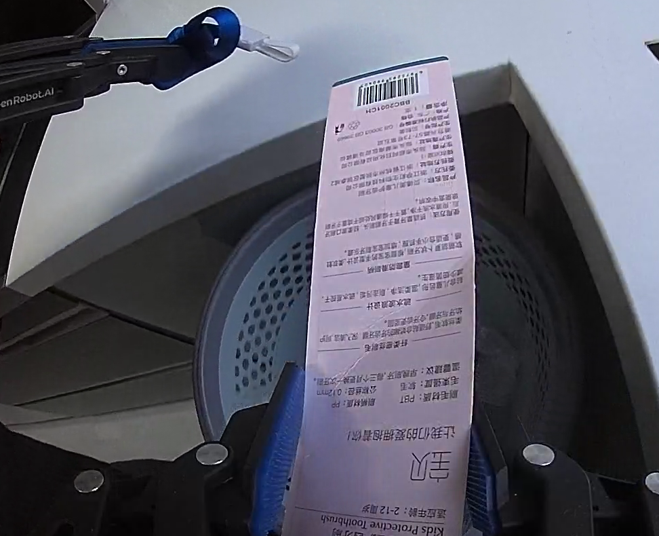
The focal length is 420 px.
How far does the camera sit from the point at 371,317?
120mm

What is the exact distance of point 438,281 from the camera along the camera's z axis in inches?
4.53

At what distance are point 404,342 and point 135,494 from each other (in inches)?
3.11

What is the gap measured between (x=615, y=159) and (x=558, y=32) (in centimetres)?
10.3

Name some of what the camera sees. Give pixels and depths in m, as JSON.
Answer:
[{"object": "long pink toothbrush box", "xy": [392, 306], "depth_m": 0.119}]

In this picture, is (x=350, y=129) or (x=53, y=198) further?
(x=53, y=198)

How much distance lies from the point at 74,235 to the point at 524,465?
0.353m

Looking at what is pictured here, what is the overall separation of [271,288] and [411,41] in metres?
0.222

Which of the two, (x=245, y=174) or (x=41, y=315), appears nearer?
(x=245, y=174)

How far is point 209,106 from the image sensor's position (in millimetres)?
288

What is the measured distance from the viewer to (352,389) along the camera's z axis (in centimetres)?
11.3

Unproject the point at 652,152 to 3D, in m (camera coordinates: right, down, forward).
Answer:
(0.158, -0.060, 0.155)

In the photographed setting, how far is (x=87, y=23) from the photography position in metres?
0.559

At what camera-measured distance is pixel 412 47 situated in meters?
0.235

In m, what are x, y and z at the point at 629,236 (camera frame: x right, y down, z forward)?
(0.131, -0.015, 0.148)

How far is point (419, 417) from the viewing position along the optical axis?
3.91 inches

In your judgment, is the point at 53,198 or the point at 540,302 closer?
the point at 540,302

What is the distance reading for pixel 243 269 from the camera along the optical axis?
31.7 centimetres
